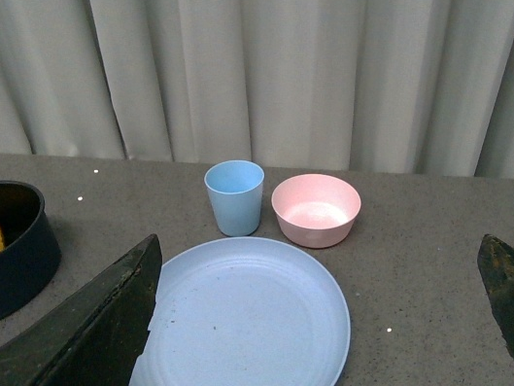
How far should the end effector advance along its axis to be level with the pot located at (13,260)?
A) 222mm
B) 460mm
A
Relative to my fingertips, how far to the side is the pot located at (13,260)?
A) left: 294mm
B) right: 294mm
A
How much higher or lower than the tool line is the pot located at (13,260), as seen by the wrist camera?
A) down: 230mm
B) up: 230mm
A
